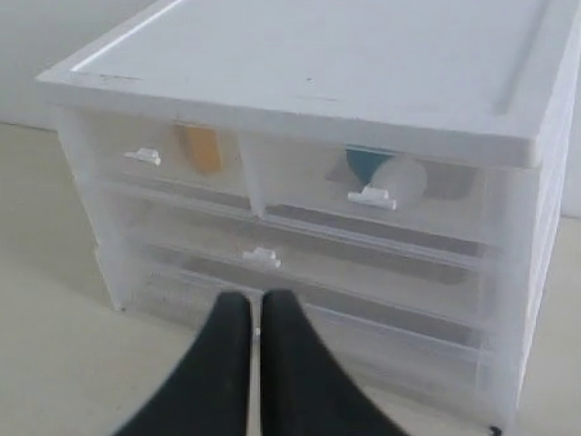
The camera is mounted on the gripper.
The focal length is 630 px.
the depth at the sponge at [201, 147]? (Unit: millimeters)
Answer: 444
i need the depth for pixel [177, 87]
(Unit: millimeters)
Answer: 422
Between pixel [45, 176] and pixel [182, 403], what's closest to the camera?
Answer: pixel [182, 403]
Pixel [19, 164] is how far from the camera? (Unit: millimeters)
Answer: 844
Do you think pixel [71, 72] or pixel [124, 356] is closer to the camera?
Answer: pixel [71, 72]
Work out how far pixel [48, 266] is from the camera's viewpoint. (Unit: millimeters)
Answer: 665
